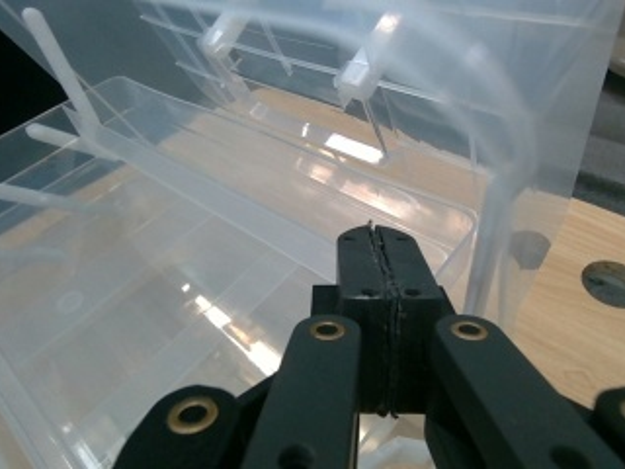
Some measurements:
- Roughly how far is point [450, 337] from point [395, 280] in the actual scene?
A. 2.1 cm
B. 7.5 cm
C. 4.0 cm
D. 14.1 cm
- A
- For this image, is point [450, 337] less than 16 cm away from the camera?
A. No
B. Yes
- B
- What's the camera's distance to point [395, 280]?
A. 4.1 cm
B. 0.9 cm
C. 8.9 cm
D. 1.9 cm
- C
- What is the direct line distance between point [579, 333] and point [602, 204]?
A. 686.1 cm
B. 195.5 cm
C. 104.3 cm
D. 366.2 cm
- C
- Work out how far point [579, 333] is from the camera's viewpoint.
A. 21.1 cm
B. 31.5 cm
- B
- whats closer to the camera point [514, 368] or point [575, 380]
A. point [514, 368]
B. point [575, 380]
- A
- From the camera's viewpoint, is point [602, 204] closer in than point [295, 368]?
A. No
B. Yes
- A
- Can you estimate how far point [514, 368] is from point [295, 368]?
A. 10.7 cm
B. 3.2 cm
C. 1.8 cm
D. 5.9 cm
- B
